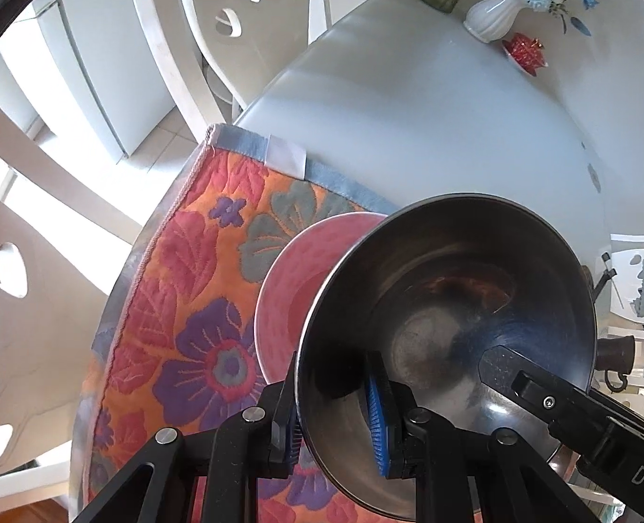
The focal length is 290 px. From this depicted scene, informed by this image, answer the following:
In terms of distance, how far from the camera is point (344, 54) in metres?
0.29

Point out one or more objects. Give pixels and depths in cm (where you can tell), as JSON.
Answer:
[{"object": "red dish", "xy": [525, 50]}, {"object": "flowered cloth", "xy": [187, 301], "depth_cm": 18.3}, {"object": "pink plate", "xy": [291, 292], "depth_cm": 15.0}, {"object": "white table", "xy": [433, 112], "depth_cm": 30.7}]

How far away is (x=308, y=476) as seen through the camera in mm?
182

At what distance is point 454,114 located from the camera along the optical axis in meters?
0.32

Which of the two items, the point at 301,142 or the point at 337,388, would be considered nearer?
the point at 337,388

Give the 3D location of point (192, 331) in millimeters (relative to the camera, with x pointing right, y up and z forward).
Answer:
(-89, -46, 180)

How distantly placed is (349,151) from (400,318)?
185 millimetres

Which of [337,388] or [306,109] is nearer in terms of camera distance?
[337,388]

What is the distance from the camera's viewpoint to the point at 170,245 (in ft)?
0.61

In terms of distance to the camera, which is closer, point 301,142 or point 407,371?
point 407,371

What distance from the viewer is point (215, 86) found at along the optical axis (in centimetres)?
27.4

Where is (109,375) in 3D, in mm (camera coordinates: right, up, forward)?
(-156, -77, 157)

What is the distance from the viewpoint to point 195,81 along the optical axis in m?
0.23

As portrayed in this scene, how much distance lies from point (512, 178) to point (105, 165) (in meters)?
1.13

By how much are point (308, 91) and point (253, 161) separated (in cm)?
11.0

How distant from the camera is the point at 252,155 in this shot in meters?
0.22

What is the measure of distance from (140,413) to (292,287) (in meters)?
0.15

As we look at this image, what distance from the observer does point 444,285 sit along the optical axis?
4.73 inches
